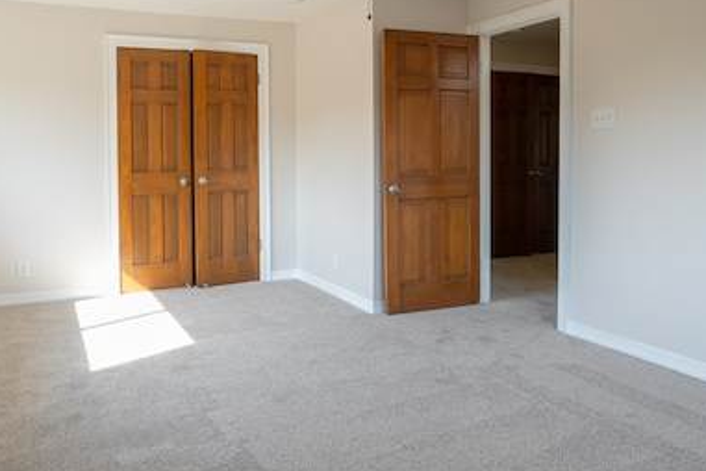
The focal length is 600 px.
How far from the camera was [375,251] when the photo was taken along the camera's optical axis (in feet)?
15.0

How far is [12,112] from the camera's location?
4.56 m

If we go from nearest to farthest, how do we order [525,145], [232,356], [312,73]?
[232,356] < [312,73] < [525,145]

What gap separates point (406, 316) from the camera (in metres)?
4.49

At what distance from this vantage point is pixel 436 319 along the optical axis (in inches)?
174

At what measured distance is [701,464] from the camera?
2479mm

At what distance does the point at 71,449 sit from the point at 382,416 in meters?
1.33

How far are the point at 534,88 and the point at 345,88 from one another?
10.7 feet

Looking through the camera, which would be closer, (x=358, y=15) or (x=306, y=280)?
(x=358, y=15)

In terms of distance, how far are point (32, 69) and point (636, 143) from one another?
4430 millimetres

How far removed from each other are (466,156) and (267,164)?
1.90 metres

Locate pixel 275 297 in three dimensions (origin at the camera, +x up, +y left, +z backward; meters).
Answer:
(-0.50, 0.66, -5.04)

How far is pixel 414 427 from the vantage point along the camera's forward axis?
8.95ft

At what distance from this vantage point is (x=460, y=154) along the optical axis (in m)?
4.66

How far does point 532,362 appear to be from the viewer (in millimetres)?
3571

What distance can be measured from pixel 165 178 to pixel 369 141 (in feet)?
6.26

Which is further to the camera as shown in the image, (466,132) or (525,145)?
(525,145)

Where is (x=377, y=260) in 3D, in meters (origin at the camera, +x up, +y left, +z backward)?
(-0.17, -0.17, -4.58)

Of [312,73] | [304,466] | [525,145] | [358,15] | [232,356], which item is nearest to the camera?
[304,466]

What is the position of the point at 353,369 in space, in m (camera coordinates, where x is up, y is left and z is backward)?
(-0.73, 0.01, -3.42)

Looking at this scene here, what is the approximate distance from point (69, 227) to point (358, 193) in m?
2.43

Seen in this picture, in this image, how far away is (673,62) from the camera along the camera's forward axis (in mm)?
3306

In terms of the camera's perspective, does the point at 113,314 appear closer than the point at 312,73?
Yes
